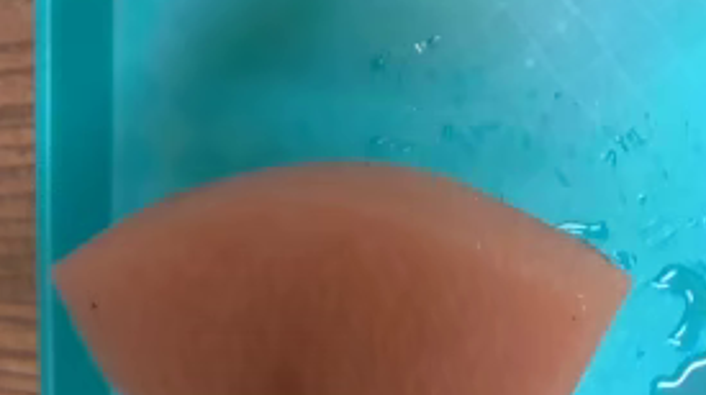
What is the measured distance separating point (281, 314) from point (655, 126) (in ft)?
0.502

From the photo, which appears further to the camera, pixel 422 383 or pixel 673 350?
pixel 673 350

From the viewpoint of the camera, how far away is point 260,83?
209mm

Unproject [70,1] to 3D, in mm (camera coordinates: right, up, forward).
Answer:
(-66, 46, 195)

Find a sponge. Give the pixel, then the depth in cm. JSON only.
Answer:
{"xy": [335, 337], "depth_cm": 8.4}

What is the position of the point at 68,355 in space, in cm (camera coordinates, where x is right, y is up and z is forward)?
(-7.4, -4.1, 21.5)

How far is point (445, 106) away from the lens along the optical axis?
0.210 metres

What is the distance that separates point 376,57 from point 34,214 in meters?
0.099

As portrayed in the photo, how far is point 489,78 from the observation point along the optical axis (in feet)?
0.682

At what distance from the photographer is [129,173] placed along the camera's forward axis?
215 millimetres

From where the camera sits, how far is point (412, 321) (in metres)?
0.084

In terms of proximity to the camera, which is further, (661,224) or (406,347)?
(661,224)

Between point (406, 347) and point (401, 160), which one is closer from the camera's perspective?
point (406, 347)

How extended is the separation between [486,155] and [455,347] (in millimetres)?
132

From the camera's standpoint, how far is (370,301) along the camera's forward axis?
0.275ft

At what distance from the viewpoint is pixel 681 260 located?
21.7cm

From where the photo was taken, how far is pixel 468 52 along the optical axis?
20.7 centimetres
